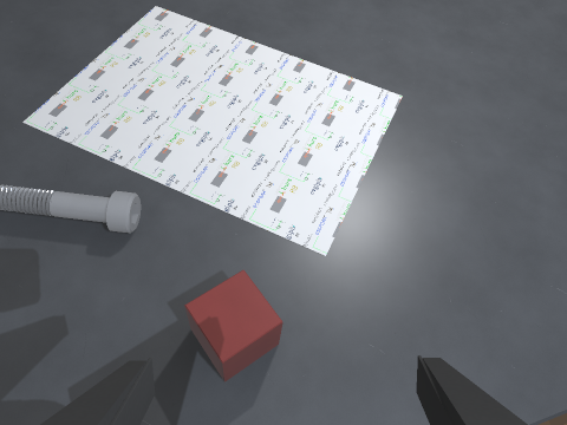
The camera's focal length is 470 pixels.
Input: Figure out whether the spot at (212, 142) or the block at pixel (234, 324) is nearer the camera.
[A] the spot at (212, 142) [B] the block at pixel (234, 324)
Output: B
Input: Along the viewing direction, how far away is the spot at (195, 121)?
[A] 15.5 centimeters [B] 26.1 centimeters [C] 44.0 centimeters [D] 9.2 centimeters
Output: C
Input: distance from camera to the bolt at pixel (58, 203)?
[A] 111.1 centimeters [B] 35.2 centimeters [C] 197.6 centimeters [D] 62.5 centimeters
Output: B
